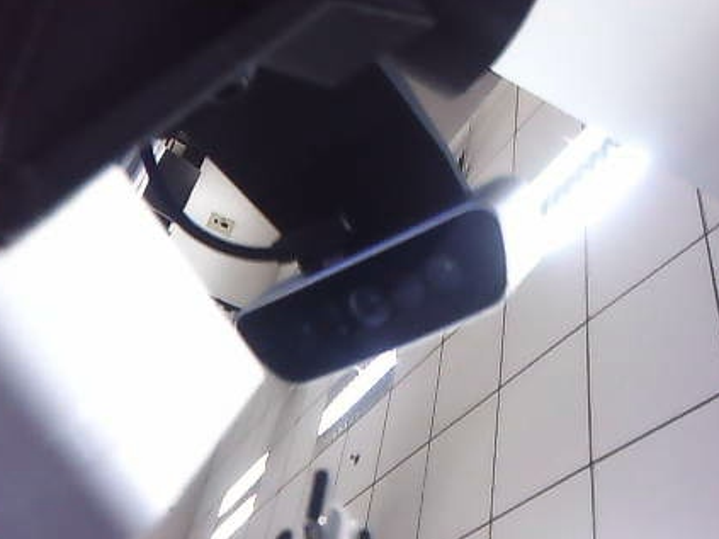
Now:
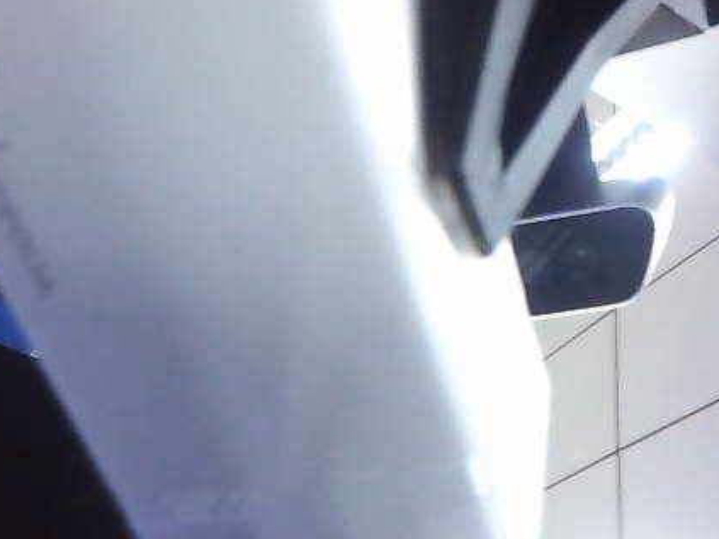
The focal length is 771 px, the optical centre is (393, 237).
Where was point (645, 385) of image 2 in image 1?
[616, 397]
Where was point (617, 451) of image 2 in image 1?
[591, 464]
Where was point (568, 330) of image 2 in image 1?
[541, 344]
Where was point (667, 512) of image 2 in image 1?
[639, 524]
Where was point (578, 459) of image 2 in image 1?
[553, 473]
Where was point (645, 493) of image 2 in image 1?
[618, 506]
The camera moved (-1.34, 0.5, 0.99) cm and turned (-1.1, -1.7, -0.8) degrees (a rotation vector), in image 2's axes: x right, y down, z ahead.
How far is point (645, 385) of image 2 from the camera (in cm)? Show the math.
Match in image 1: (616, 397)
Lens distortion: small
Corrected for the turn = (616, 397) rotated by (1.1, 1.7, 0.8) degrees = (638, 386)
Parallax in x = 638 - 645 = -7 px, too small to triangulate
Depth ≈ 216.0 cm
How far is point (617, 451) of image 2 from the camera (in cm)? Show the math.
Match in image 1: (591, 464)
Lens distortion: small
Corrected for the turn = (591, 464) rotated by (1.1, 1.7, 0.8) degrees = (611, 453)
Parallax in x = 611 - 617 = -6 px, too small to triangulate
Depth ≈ 212.7 cm
